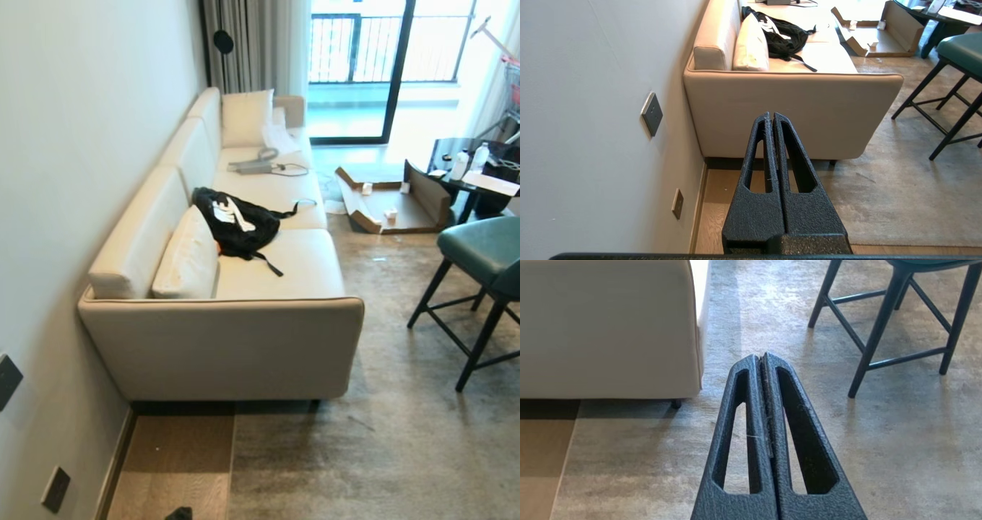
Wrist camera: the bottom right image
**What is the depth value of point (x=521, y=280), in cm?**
84.9 cm

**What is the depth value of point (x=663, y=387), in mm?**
1177 mm

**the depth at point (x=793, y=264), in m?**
1.869 m

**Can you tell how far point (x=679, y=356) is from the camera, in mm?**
1071 mm

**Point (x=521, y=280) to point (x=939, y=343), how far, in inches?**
57.2 in

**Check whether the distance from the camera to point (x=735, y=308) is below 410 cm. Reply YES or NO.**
YES

